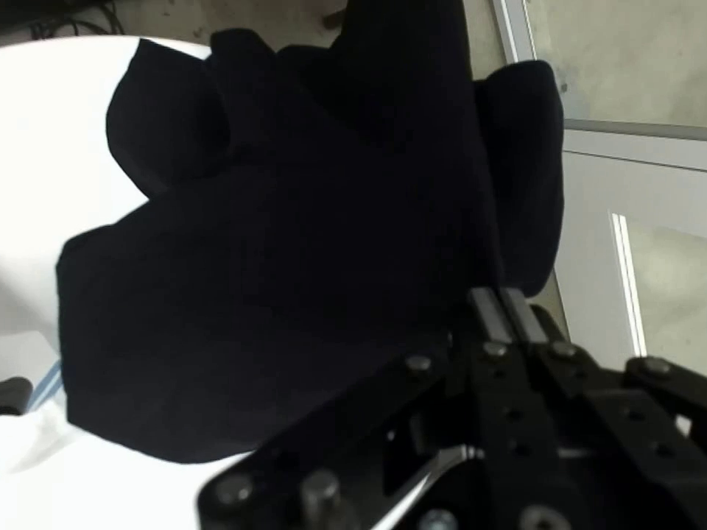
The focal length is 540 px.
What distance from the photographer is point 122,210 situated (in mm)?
652

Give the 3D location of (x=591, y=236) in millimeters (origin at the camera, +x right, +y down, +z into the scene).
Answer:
(629, -75, 1383)

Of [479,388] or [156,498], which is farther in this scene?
[156,498]

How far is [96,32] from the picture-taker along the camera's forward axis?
1208 mm

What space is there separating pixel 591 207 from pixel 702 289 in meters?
0.49

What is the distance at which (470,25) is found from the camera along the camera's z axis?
141.3 cm

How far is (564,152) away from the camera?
1.36 m

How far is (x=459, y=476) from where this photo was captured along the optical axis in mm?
93

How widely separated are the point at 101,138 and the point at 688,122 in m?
1.66

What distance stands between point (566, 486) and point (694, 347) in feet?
6.00

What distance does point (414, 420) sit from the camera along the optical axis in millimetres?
118

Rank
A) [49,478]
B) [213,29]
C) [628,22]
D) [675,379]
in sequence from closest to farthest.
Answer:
[675,379]
[49,478]
[213,29]
[628,22]

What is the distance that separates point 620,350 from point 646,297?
0.17m

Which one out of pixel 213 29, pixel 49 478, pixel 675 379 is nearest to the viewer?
pixel 675 379

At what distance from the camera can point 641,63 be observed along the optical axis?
1506 millimetres

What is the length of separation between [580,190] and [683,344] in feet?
2.05

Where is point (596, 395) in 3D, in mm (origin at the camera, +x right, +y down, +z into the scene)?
(47, 25, 101)

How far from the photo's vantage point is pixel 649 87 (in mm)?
1533

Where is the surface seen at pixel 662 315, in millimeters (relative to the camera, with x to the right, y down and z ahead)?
(886, 145, 1487)

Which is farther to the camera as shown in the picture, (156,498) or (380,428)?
(156,498)

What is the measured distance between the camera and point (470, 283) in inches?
7.02

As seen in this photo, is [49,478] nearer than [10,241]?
No

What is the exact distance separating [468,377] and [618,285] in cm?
140.7
